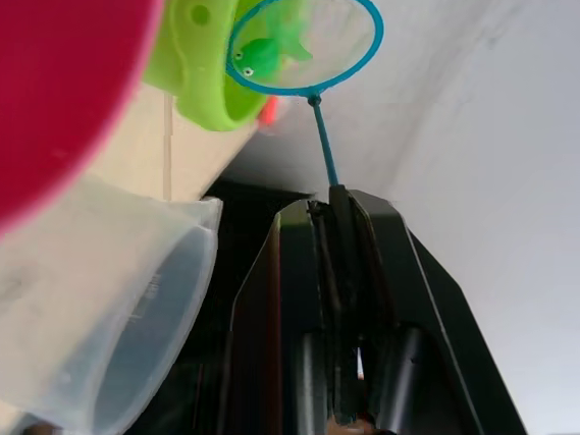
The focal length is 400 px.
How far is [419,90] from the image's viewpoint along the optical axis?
0.78 m

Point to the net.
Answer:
[307,40]

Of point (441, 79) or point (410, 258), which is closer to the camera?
point (410, 258)

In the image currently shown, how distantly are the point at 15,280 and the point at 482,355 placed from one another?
0.566 ft

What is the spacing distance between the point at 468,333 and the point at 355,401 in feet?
0.08

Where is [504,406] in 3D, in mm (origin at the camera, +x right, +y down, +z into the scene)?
(32, 28, 58)

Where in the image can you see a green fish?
(263, 53)

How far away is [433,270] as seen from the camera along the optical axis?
6.5cm

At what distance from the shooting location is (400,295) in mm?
61

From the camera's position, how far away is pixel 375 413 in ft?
0.22

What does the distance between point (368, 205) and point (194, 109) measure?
145 mm

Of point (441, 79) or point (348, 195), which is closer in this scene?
point (348, 195)

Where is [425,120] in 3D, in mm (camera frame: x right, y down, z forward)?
(275, -196, 799)

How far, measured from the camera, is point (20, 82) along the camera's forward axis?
114mm

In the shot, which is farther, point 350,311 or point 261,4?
point 261,4

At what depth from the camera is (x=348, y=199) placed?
3.35 inches

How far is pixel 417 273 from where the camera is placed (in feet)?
0.21

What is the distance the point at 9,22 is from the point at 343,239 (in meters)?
0.12

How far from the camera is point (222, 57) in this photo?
0.17 metres
